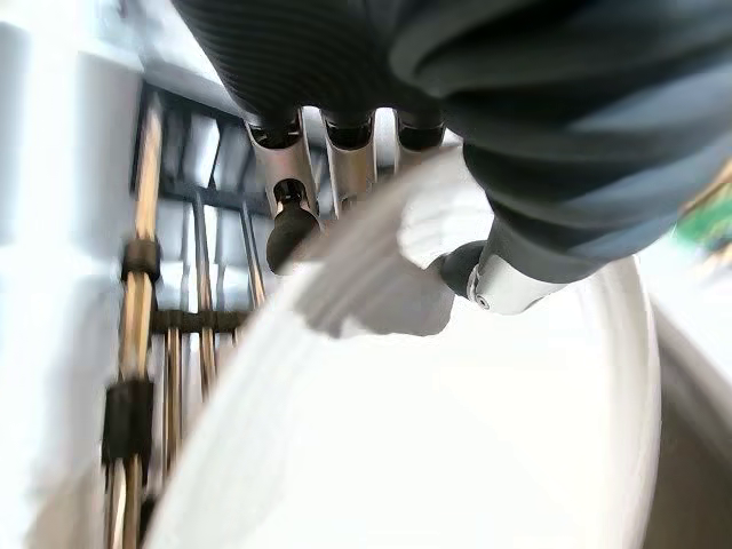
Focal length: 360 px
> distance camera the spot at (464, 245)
0.125m
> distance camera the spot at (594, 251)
0.067m
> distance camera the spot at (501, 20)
0.044m
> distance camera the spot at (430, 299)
0.127m
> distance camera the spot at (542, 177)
0.054m
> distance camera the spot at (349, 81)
0.069m
